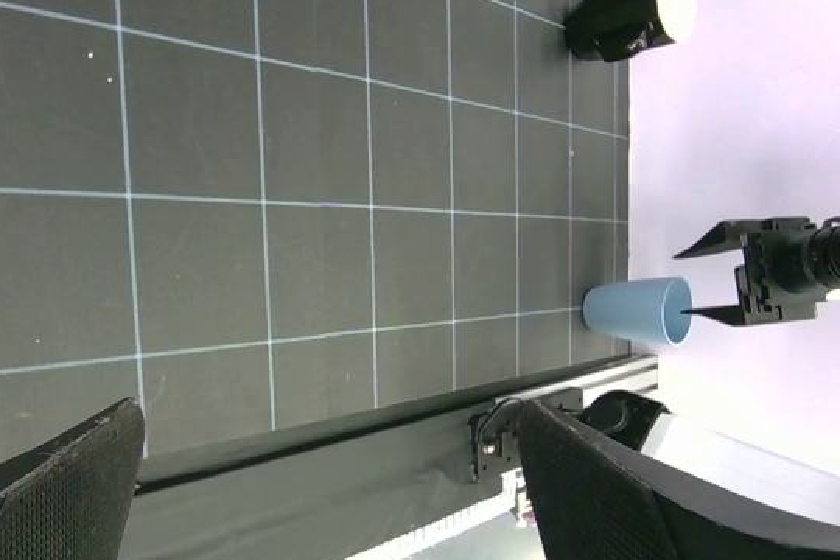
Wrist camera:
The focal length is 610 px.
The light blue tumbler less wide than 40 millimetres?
no
